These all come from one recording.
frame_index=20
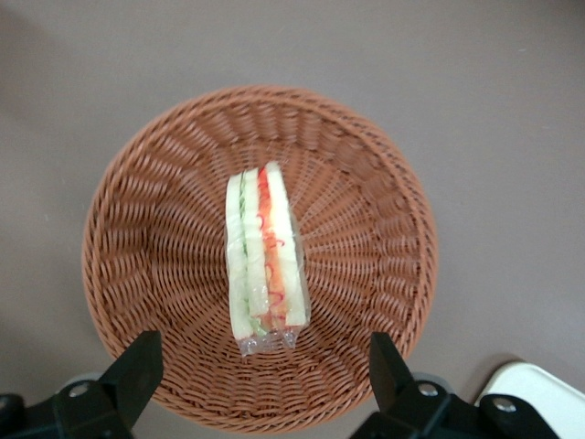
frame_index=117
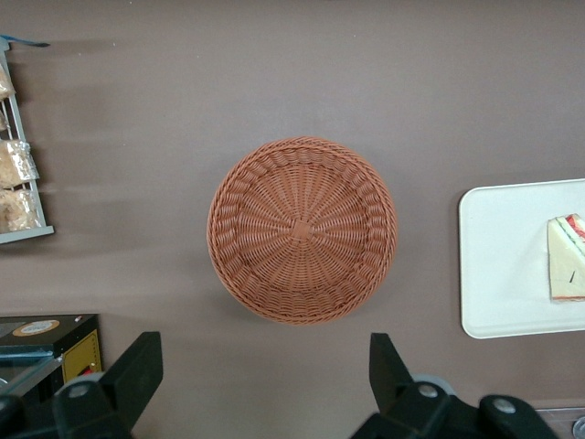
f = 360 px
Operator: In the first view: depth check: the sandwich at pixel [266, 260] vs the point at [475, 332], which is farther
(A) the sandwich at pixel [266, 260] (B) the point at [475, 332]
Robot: B
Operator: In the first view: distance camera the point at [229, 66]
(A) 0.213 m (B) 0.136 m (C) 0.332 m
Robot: C
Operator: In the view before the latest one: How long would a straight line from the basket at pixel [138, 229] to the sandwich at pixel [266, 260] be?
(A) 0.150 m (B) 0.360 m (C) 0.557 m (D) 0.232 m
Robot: A
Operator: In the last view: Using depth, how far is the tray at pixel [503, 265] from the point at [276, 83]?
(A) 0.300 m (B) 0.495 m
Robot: B
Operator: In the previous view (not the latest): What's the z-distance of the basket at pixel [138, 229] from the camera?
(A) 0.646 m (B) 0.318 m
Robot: B
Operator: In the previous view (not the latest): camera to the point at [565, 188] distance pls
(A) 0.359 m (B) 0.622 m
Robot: A
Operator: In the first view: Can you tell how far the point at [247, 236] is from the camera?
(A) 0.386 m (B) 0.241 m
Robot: B
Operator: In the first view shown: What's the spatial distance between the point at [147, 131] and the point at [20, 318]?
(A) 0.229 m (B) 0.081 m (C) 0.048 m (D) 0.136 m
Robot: A
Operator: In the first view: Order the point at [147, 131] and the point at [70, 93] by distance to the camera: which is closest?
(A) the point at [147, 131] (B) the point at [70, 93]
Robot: A
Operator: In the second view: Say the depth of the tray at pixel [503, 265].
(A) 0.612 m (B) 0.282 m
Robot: A
